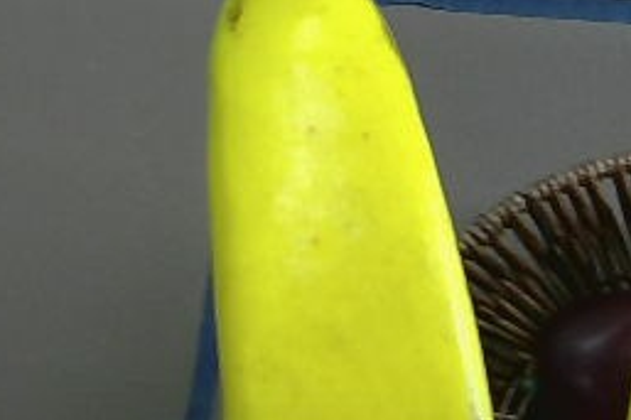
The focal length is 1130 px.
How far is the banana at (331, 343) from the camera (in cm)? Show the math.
True span ≈ 3.5 cm
Edges: (218, 352), (475, 332)
Apparent span = √((475 - 218)² + (352 - 332)²) = 258 px
Depth = focal length × true span / apparent span = 1130 × 3.5 / 258 = 15.3 cm
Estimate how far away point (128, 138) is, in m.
0.46
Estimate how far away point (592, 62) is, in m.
0.41
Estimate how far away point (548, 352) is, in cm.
35.5
